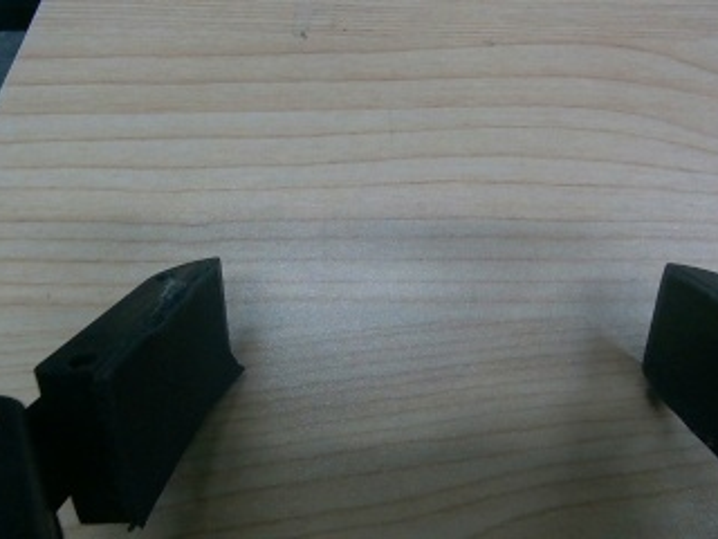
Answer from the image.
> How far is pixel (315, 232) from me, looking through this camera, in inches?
About 4.6 in
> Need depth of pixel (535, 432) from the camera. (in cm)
About 9.4 cm
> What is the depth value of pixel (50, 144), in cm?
About 13.4 cm
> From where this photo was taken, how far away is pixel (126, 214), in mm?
About 123 mm
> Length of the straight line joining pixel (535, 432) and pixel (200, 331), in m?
About 0.065 m
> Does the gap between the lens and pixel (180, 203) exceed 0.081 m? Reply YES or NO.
YES
